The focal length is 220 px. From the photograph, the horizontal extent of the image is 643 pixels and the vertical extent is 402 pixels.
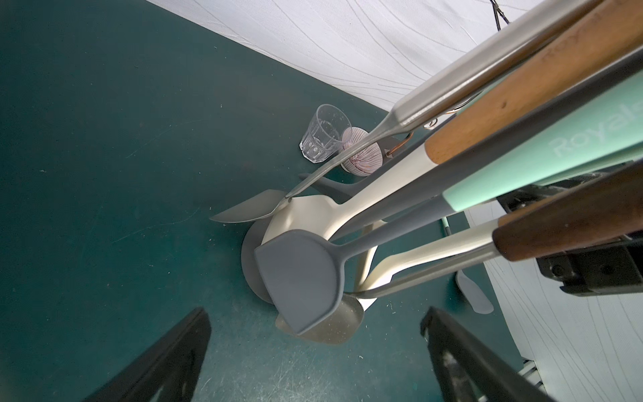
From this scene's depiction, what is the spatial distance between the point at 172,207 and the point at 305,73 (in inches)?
17.78

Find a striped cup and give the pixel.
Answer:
[366,161]

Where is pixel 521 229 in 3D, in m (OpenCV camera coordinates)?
(0.087, 0.014, 0.096)

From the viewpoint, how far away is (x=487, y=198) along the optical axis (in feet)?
0.338

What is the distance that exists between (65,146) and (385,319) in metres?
0.535

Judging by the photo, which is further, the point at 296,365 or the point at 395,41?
the point at 395,41

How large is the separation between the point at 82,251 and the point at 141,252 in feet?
0.174

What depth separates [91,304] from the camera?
0.237m

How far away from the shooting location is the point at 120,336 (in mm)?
240

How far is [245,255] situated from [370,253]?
0.216 meters

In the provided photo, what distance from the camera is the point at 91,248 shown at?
254mm

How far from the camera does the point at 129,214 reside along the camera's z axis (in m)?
0.284

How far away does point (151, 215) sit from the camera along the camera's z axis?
0.296 metres

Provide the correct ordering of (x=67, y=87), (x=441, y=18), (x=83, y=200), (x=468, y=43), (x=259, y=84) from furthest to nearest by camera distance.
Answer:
(x=468, y=43) → (x=441, y=18) → (x=259, y=84) → (x=67, y=87) → (x=83, y=200)

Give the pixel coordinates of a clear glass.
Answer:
(325, 132)

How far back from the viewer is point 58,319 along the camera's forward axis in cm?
22.2

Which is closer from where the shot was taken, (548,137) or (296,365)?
(548,137)

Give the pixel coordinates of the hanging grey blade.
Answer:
(299,281)

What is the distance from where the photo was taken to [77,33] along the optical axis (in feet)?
1.100

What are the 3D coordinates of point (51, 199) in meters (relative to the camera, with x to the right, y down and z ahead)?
(-0.299, 0.006, 0.252)
